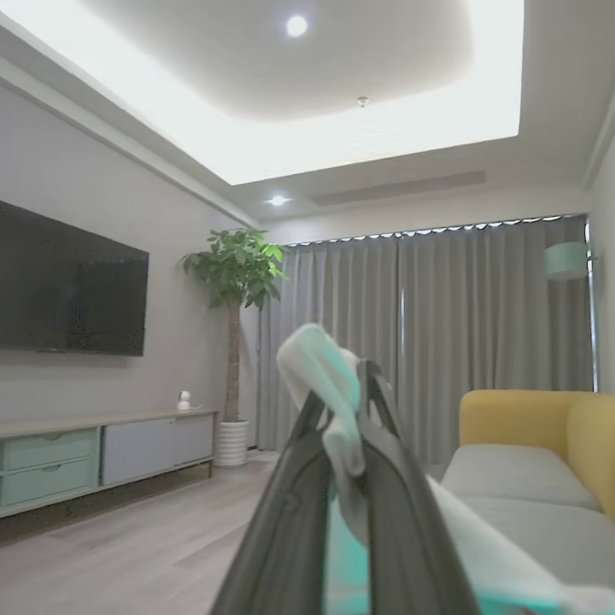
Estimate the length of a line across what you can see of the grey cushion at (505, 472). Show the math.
Physical size ≈ 51.8 cm
Endpoints: (448, 467), (578, 480)
Size in pixels = sqrt((578 - 448)^2 + (480 - 467)^2) = 131 px
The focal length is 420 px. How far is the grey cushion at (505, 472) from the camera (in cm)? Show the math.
Distance = focal length * physical size / size in pixels = 420 * 51.8 / 131 = 166.1 cm
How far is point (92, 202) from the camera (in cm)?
252.5
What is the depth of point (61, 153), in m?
2.35
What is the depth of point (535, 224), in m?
3.44
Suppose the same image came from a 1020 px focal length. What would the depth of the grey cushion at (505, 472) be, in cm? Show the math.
Distance = focal length * physical size / size in pixels = 1020 * 51.8 / 131 = 403.3 cm
